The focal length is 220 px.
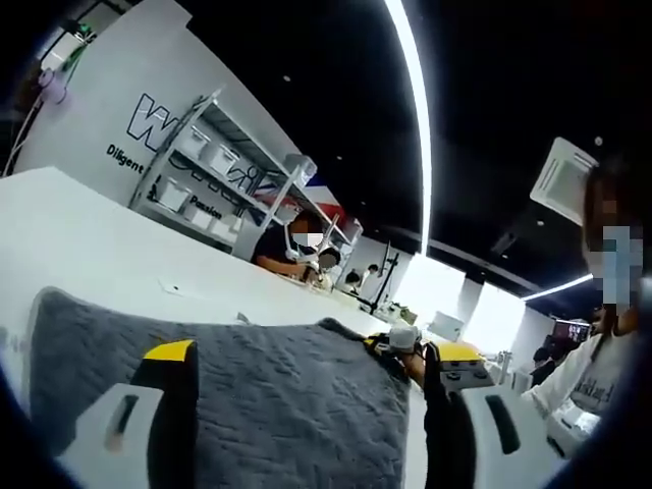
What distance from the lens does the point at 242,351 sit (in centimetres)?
25.1

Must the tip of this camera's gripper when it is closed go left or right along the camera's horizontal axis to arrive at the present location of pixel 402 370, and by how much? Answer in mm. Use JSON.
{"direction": "right", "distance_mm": 234}

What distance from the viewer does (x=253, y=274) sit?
91.4 cm

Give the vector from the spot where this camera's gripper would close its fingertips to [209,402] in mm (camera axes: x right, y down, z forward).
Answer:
(-90, 81, 3)

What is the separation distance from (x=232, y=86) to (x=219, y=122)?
2.400 feet

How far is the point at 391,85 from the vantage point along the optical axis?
1.676 meters

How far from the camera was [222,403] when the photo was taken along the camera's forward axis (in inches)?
5.38

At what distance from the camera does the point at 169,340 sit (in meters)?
0.175

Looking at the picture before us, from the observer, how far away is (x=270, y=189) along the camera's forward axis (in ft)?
11.056

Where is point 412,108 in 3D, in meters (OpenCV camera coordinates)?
(1.053, -1.556, 1.887)

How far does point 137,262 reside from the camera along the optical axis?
29.3 cm

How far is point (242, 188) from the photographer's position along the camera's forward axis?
2.956m

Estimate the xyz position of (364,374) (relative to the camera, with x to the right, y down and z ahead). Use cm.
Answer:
(9.3, 26.0, 37.5)

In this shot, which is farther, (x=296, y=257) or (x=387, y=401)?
(x=296, y=257)

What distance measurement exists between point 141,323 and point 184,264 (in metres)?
0.351

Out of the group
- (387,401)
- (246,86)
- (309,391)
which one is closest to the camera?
(309,391)

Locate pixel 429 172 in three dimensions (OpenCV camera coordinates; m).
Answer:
(1.439, -0.961, 2.411)

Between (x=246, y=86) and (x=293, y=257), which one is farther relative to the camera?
(x=246, y=86)

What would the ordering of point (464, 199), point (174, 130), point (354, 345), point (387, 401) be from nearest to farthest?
point (387, 401), point (354, 345), point (174, 130), point (464, 199)

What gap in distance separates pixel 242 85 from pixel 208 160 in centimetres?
141.7

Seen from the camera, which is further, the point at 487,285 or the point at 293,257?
the point at 487,285

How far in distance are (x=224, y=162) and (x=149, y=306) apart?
2.007m

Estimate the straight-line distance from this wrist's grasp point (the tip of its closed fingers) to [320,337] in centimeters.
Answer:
41.1

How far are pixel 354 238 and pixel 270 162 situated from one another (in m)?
3.672

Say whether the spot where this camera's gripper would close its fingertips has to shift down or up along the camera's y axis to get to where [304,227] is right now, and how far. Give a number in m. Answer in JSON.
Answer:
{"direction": "up", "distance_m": 0.196}

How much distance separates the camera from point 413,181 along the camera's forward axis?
3340 mm

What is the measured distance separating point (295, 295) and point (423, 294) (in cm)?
678.6
